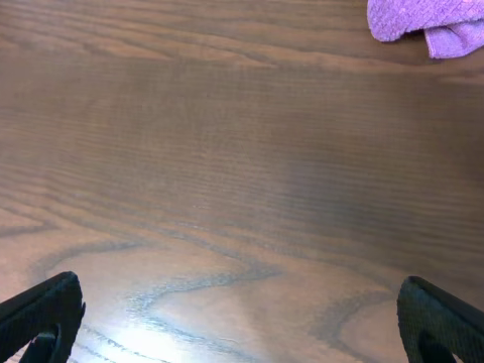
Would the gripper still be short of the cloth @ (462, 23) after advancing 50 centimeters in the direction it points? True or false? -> false
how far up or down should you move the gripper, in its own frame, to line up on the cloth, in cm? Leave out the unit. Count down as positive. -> -7.8
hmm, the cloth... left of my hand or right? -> right
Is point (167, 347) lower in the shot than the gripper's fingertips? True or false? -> true
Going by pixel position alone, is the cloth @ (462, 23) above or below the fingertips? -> above
